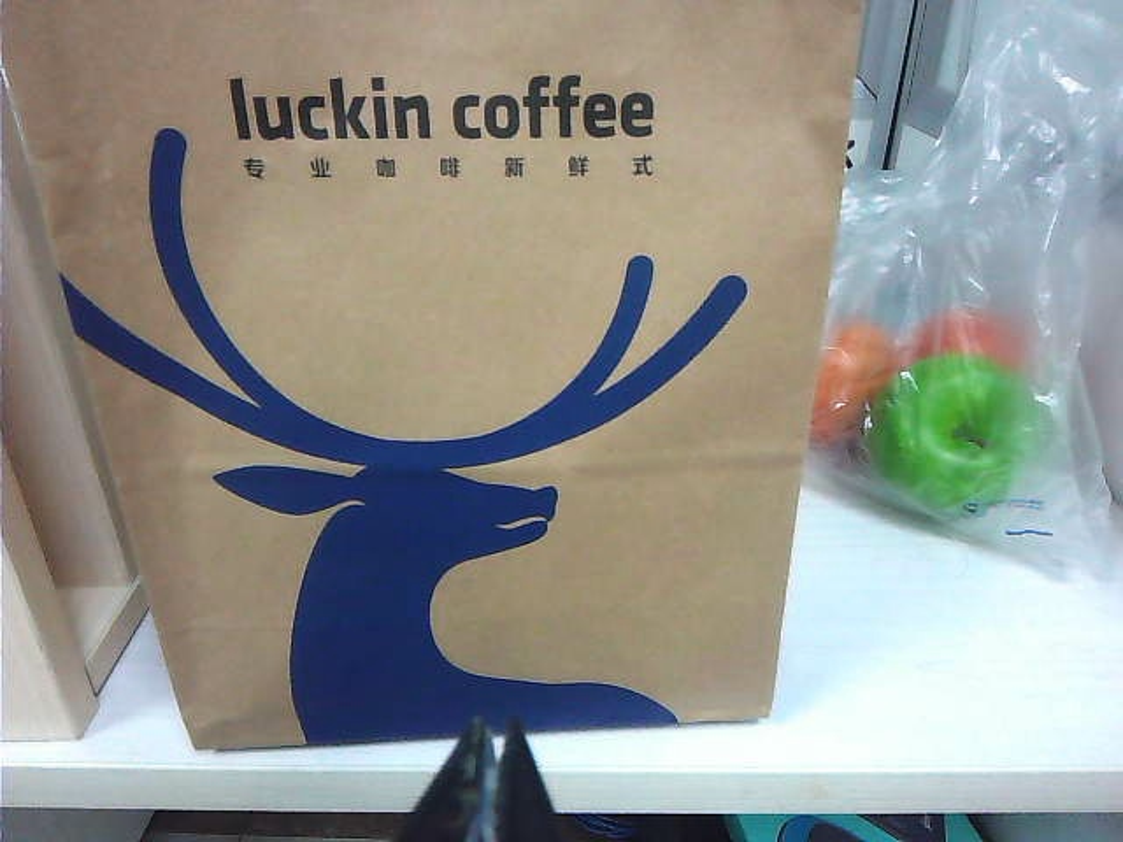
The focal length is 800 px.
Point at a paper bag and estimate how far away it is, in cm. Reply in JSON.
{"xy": [439, 353], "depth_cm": 22.6}
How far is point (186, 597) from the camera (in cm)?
25.8
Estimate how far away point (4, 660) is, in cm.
27.9
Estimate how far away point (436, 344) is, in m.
0.224
